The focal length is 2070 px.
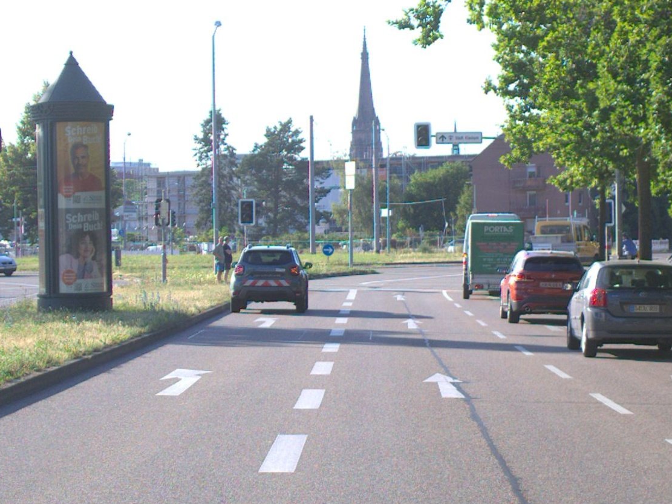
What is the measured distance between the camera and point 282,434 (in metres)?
17.5

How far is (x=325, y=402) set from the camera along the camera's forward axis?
69.7 feet

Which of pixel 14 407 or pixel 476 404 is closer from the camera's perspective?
pixel 14 407

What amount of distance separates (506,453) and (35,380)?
7.59 m

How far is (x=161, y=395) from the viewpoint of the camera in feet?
73.1

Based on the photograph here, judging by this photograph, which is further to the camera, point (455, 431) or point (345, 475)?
point (455, 431)

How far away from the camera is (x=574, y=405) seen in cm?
2110

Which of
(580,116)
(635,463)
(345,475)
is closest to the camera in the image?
(345,475)

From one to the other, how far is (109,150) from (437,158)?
36.3 metres

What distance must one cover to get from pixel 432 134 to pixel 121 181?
120ft

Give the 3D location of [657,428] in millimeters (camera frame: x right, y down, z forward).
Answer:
(2860, 1557, 18494)

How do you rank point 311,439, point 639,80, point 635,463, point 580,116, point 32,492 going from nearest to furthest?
point 32,492
point 635,463
point 311,439
point 639,80
point 580,116

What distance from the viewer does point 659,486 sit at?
13.8m

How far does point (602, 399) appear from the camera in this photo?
22.2 meters

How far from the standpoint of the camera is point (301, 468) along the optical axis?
14643 mm

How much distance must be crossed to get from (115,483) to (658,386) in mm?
11932

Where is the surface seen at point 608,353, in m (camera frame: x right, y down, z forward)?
(4.02, 1.49, 30.65)

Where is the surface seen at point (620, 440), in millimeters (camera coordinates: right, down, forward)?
(2335, 1539, 17034)

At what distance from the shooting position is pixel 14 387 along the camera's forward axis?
20.8 meters

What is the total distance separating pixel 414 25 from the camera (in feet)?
116

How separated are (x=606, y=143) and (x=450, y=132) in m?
24.1

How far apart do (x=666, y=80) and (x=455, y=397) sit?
21.0 m
